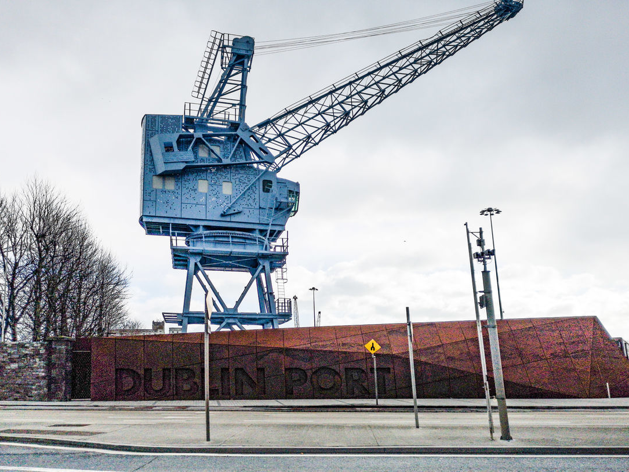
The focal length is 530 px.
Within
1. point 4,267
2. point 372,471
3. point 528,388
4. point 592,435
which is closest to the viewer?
point 372,471

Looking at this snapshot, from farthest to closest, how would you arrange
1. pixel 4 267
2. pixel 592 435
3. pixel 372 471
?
1. pixel 4 267
2. pixel 592 435
3. pixel 372 471

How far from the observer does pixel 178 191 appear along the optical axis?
32.9 meters

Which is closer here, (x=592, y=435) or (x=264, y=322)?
(x=592, y=435)

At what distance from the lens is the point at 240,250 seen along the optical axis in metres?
33.7

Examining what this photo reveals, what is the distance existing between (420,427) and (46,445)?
8340 mm

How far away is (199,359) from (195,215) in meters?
10.4

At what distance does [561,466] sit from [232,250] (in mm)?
26917

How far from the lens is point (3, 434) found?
37.6 feet

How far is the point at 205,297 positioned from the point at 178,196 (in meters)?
23.6

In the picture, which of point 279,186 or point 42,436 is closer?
point 42,436

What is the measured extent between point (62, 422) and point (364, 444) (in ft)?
30.0

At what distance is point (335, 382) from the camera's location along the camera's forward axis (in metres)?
25.4

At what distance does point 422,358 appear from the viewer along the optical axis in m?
25.2

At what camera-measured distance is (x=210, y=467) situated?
26.8 ft

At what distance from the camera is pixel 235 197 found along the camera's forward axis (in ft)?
113

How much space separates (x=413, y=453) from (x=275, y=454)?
2463 millimetres

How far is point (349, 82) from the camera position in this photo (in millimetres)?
37101

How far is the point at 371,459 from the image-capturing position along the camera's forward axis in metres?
8.88

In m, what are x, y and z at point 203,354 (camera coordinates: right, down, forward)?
(-5.50, 5.82, 26.10)

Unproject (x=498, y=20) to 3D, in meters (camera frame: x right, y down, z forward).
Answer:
(14.15, -16.59, 41.04)

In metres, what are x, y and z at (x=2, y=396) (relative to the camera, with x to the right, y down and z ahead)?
(-15.32, 7.90, 25.82)
